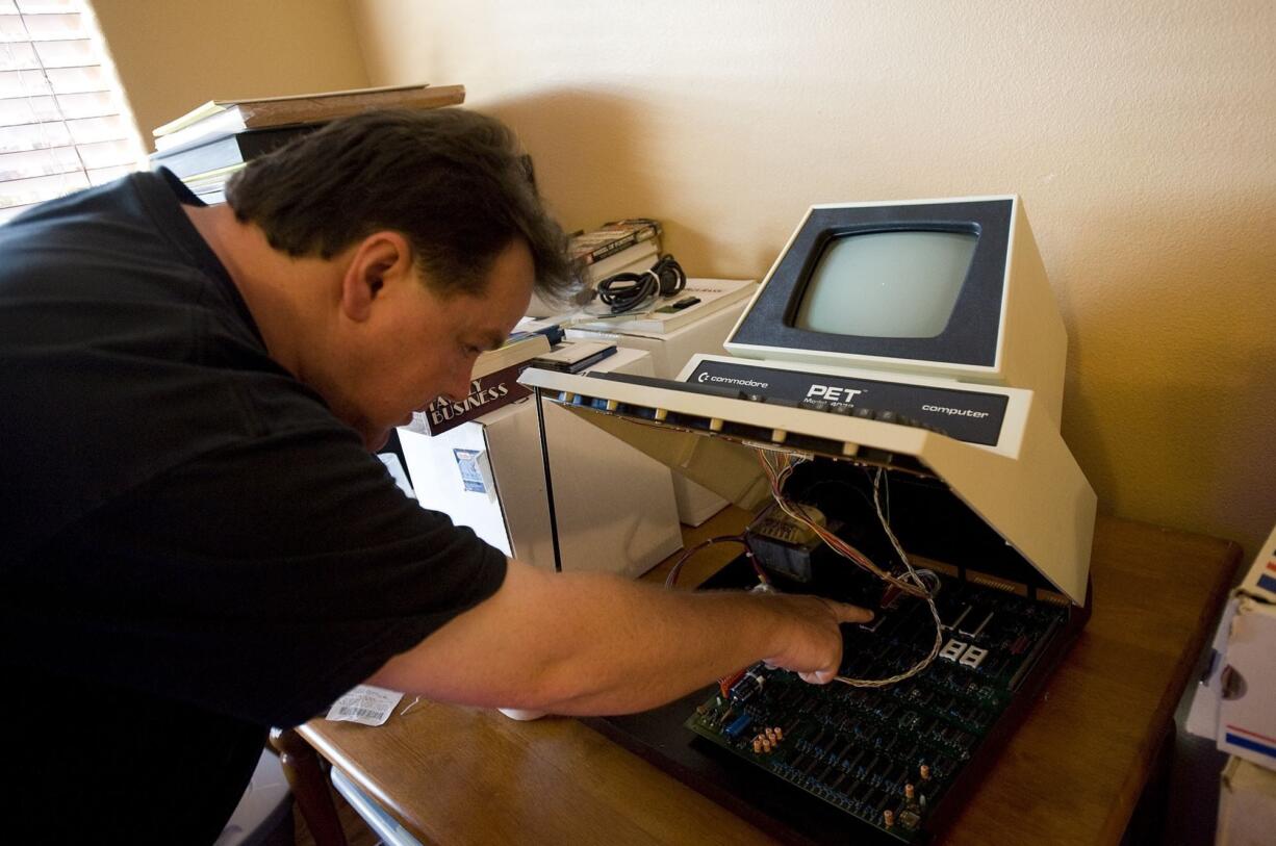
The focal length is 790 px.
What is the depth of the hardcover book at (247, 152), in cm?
148.6
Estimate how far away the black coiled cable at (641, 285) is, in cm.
139.0
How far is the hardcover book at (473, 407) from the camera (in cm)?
106.9
